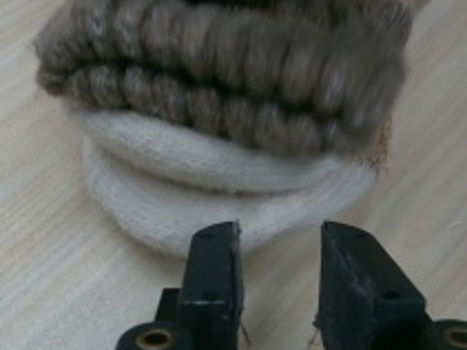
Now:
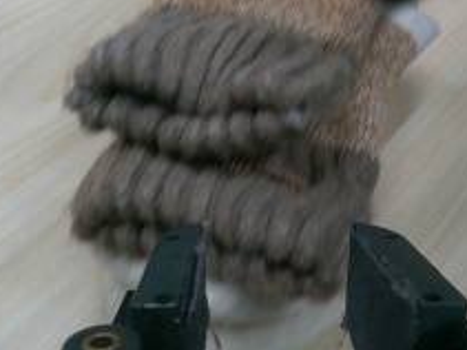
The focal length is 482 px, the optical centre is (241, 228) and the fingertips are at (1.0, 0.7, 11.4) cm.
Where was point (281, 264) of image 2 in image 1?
[300, 108]
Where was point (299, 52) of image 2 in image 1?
out of view
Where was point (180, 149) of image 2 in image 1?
out of view
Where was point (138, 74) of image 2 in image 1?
out of view
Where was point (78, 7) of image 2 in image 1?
out of view
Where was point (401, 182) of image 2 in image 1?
[430, 60]
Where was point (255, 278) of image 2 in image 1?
[267, 127]
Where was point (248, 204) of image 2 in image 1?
[259, 35]
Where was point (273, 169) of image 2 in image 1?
[286, 14]
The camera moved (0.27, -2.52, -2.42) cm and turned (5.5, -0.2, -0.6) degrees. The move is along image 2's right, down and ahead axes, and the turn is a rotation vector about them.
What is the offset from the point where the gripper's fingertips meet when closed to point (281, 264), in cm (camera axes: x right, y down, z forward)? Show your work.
Same point in image 1: (300, 108)
Lens distortion: small
With the camera's turn undone = (300, 108) rotated by (-5.5, 0.2, 0.6) degrees = (302, 157)
Parallax in y = 157 − 264 = -107 px
Pixels from centre = 157 − 228 = -71 px
Depth = (focal length × move down − pixels from centre × move ahead) / parallax = (482 × (-2.52) − (-71) × (-2.42)) / (-107) = (-1214.64 − 171.82) / (-107) = -1386.46 / (-107) = 13.0 cm
Right of the camera = (x − centre x) × depth / focal length = (281 − 241) × 13.0 / 482 = 1.1 cm
Down from the camera = (y − centre y) × depth / focal length = (264 − 228) × 13.0 / 482 = 1.0 cm
From the fingertips = (right, down, depth) − fingertips = (1.1, 1.0, 13.0) − (1.0, 0.7, 11.4) = (0.1, 0.3, 1.6) cm
Would closing now pinch that exact spot? maybe
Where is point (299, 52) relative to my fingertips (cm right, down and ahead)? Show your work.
Same point in image 1: out of view, so can't triangulate
Depth ≈ 14.3 cm
Right of the camera = (x − centre x) × depth / focal length = (299 − 241) × 14.3 / 482 = 1.7 cm
Down from the camera = (y − centre y) × depth / focal length = (52 − 228) × 14.3 / 482 = -5.2 cm
From the fingertips = (right, down, depth) − fingertips = (1.7, -5.2, 14.3) − (1.0, 0.7, 11.4) = (0.7, -5.9, 2.9) cm
Would closing now pinch that exact spot? no
